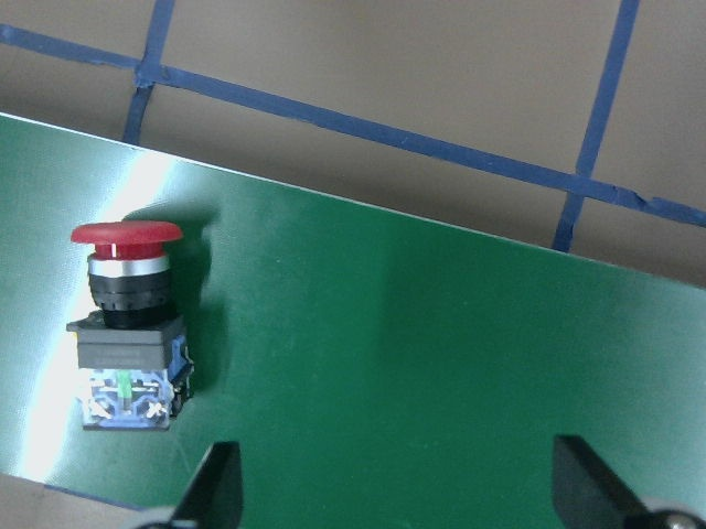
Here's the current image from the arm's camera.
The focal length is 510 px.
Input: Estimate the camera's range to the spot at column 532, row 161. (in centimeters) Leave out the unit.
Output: 28.3
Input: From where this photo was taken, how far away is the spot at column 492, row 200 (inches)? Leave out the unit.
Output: 11.2
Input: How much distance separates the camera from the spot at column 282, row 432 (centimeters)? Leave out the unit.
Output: 22.2
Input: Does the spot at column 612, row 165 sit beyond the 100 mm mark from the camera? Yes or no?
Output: yes
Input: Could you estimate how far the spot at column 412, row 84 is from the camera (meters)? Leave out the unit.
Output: 0.279
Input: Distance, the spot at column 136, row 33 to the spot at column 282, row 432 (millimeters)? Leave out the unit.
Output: 221
